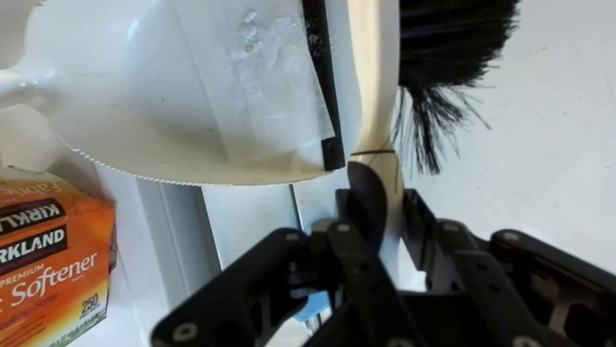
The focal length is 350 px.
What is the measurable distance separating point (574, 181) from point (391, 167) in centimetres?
21.2

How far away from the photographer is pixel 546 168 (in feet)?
0.905

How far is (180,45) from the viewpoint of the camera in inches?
11.77

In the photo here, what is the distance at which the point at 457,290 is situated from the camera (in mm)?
99

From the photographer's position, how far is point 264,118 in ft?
0.982

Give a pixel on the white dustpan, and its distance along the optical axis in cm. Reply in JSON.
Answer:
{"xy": [145, 111], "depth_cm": 31.1}

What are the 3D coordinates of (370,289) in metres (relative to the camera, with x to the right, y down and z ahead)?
(0.015, 0.029, 0.088)

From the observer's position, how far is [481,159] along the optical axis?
11.16 inches

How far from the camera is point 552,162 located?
0.274 m

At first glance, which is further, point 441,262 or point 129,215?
point 129,215

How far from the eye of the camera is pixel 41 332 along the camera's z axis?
290 millimetres

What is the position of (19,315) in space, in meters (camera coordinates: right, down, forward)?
(-0.220, 0.106, 0.267)

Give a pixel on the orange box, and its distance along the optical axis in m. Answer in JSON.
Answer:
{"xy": [63, 274], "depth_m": 0.301}

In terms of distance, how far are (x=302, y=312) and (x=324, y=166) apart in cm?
12.4

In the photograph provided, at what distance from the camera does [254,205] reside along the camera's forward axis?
0.327 meters

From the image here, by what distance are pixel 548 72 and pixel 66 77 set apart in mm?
362

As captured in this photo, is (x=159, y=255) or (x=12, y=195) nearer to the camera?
(x=12, y=195)

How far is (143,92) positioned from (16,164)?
170 mm

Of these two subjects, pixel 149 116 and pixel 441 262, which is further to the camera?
pixel 149 116
